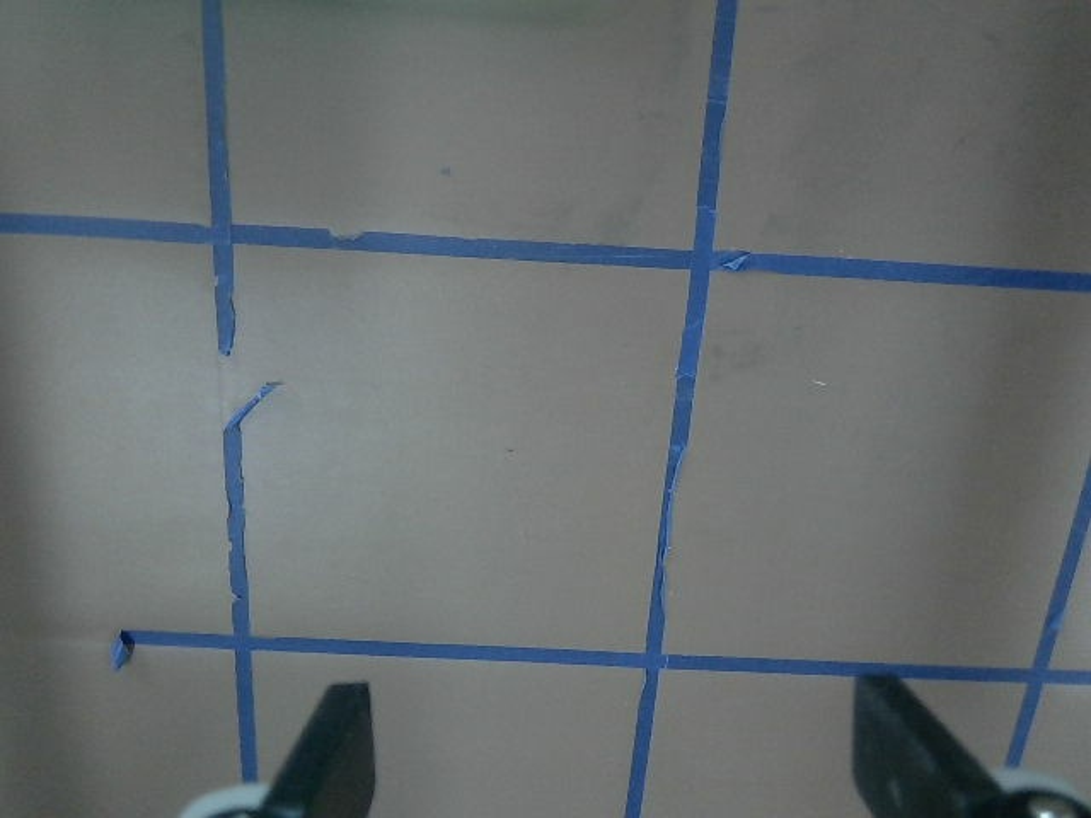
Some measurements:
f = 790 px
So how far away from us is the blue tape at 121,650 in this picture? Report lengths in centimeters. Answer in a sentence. It's roughly 45.9 centimeters from the lens.
